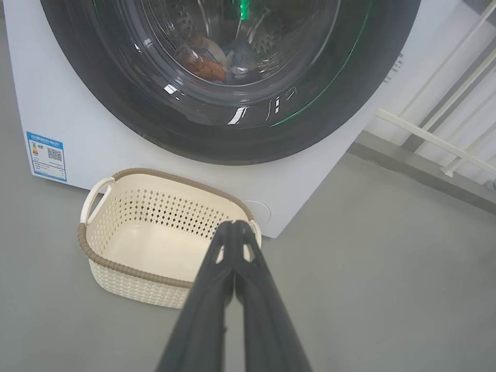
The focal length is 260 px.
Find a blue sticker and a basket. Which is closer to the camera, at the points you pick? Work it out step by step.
Blue sticker: at (46, 149), depth ≈ 47.8 cm
Basket: at (147, 230), depth ≈ 56.1 cm
Depths: 47.8 < 56.1
Closer: blue sticker
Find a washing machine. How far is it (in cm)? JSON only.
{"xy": [218, 92], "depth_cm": 43.2}
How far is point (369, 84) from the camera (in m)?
0.351
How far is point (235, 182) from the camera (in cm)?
53.2
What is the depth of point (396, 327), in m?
0.610
